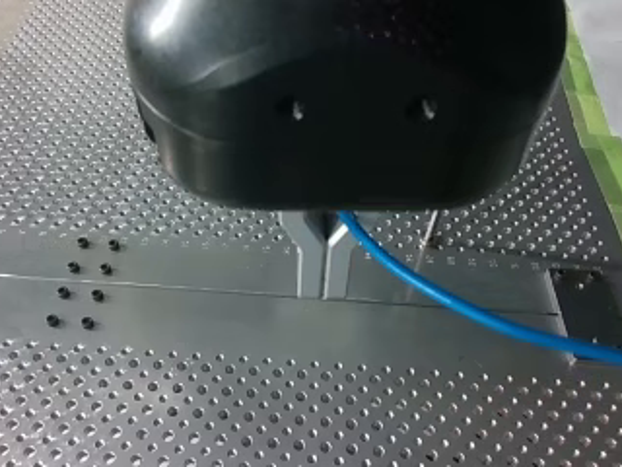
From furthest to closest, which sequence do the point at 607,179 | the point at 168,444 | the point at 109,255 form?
the point at 607,179
the point at 109,255
the point at 168,444

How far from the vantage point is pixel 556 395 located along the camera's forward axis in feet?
1.598

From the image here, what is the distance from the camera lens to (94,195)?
23.98 inches

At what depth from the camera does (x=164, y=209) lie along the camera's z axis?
60.2 centimetres

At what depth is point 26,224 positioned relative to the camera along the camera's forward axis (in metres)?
0.576

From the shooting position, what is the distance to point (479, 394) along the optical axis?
1.589 feet

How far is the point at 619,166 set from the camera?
2.263 ft

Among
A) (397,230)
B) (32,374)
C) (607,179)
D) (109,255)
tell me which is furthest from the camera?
(607,179)

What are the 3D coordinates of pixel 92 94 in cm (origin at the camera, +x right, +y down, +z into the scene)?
(-27.1, -17.2, 72.7)

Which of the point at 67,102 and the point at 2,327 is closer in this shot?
the point at 2,327

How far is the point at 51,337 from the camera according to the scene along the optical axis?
491 mm

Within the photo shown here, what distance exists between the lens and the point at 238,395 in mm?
467

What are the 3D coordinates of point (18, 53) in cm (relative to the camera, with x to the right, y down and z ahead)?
(-38.9, -23.9, 77.7)

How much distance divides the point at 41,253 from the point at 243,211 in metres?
0.200

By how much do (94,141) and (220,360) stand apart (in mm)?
328

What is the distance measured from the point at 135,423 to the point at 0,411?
0.105 m

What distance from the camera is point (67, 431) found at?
0.440 m

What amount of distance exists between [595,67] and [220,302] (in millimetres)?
630

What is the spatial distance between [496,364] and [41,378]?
14.78 inches

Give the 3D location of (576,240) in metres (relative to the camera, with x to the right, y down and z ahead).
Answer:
(0.265, 0.007, 0.607)

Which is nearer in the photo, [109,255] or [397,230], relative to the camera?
[109,255]

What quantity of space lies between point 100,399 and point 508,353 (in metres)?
0.341

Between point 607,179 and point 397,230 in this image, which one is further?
point 607,179
